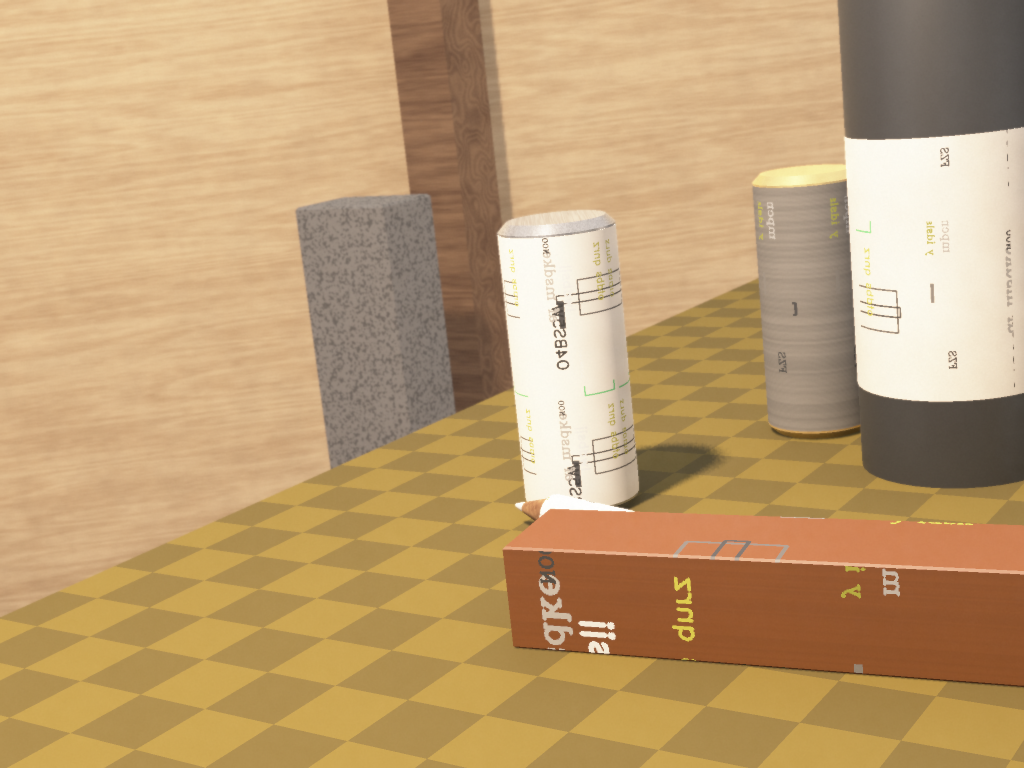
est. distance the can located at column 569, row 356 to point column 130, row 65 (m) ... 2.582
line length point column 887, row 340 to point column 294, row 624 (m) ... 0.288
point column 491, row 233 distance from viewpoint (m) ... 2.977
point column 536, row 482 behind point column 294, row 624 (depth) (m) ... 0.094
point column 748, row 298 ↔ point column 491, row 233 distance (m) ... 1.847
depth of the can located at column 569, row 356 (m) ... 0.661
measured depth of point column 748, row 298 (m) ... 1.159
